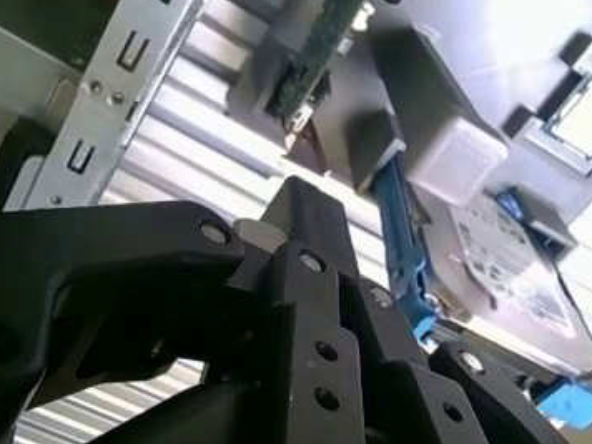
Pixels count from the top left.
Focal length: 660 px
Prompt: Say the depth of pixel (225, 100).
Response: 14.5in

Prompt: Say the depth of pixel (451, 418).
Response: 3.7in

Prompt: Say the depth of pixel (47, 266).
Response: 3.3in

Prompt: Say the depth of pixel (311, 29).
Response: 13.3in

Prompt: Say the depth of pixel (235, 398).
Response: 3.4in

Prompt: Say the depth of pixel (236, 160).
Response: 15.2in

